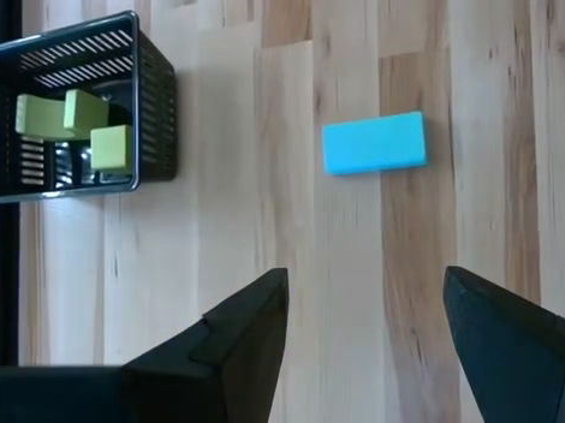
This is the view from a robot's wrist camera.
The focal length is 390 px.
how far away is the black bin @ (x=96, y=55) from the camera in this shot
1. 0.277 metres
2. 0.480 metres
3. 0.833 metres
1. 0.277 metres

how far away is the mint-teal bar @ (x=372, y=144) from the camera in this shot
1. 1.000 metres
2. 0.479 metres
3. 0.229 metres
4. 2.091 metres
3. 0.229 metres

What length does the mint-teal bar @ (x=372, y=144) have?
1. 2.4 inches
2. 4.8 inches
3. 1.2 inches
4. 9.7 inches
1. 2.4 inches

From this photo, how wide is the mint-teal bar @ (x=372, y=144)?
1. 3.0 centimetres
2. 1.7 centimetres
1. 3.0 centimetres

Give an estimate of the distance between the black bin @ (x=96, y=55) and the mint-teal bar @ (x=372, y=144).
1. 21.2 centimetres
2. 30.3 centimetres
1. 21.2 centimetres

